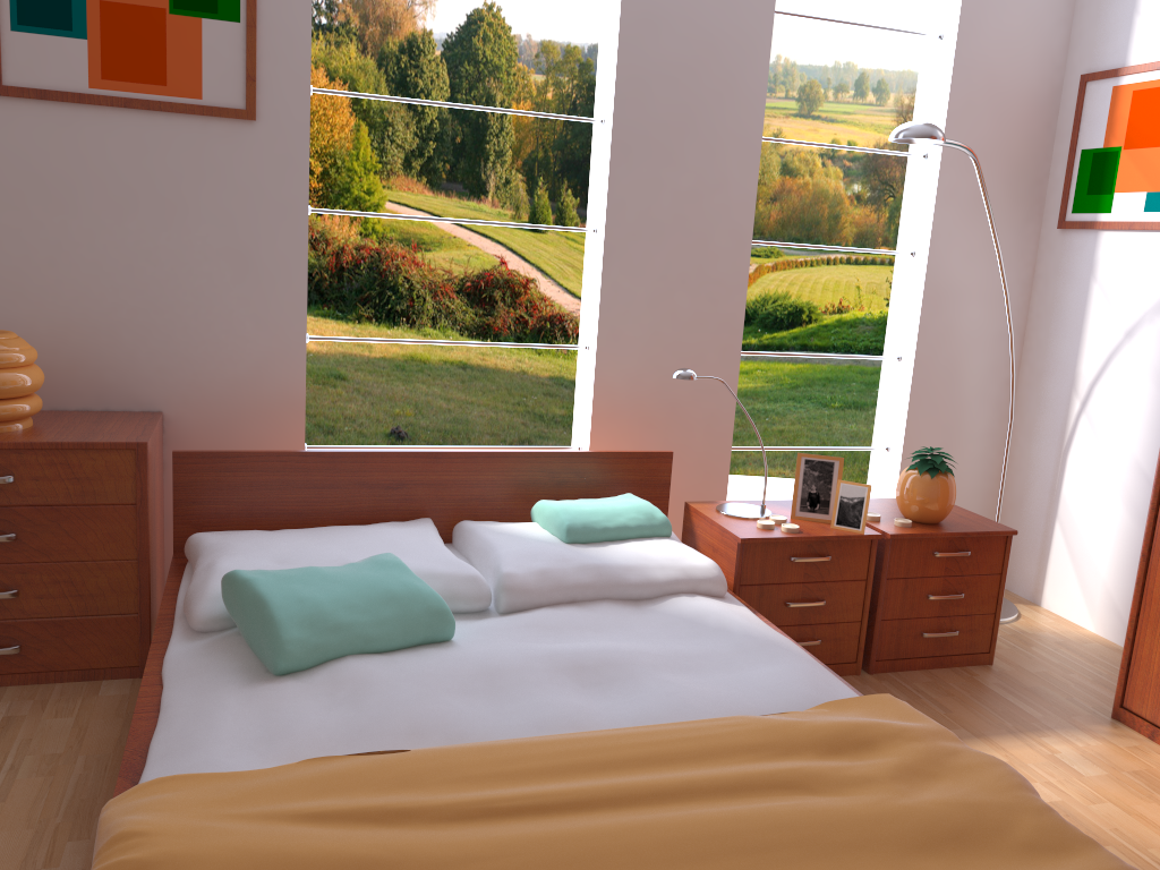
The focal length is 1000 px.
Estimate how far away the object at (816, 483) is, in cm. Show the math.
Endpoints: (820, 454), (812, 521)
Physical span ≈ 19.4 cm
Apparent span = √((820 - 812)² + (521 - 454)²) = 67 px
Depth = focal length × physical span / apparent span = 1000 × 19.4 / 67 = 289.6 cm
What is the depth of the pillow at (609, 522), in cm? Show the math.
Endpoints: (533, 522), (663, 513)
Physical span ≈ 36.2 cm
Apparent span = √((663 - 533)² + (522 - 513)²) = 130 px
Depth = focal length × physical span / apparent span = 1000 × 36.2 / 130 = 278.5 cm
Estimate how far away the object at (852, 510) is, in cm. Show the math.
Endpoints: (855, 482), (847, 532)
Physical span ≈ 14.1 cm
Apparent span = √((855 - 847)² + (532 - 482)²) = 51 px
Depth = focal length × physical span / apparent span = 1000 × 14.1 / 51 = 276.5 cm
